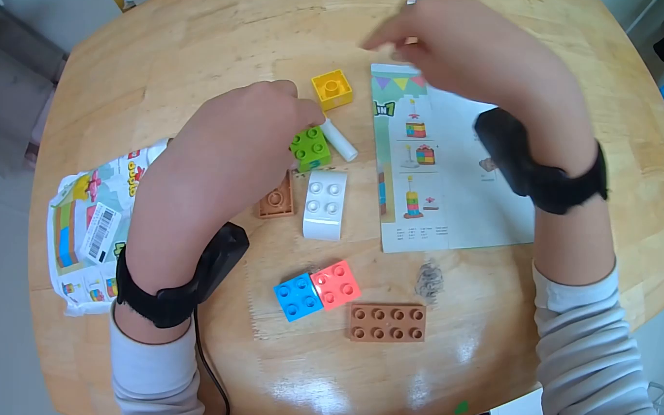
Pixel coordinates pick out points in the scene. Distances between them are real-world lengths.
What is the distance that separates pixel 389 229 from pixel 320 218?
0.062 metres

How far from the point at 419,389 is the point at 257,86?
26.5 centimetres

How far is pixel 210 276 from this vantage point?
0.624ft

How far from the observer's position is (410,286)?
0.246 metres

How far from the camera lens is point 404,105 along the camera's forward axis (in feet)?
0.943

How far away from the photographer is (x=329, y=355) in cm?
23.4

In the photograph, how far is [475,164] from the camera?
26.5cm

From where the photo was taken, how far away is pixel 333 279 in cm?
23.1

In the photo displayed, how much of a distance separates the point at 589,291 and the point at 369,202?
0.204 m

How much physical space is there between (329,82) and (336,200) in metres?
0.120

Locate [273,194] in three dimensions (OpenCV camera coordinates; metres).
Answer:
(-0.053, -0.012, 0.266)

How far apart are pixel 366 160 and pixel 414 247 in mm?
92

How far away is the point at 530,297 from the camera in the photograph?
0.233 metres

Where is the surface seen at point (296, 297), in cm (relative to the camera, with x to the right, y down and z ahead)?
(-2.9, 7.1, 22.9)

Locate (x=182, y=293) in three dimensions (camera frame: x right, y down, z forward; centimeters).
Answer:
(-9.0, 4.9, 15.7)

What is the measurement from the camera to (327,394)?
8.83 inches

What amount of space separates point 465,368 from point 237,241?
0.722ft

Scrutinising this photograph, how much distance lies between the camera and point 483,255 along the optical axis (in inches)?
9.73
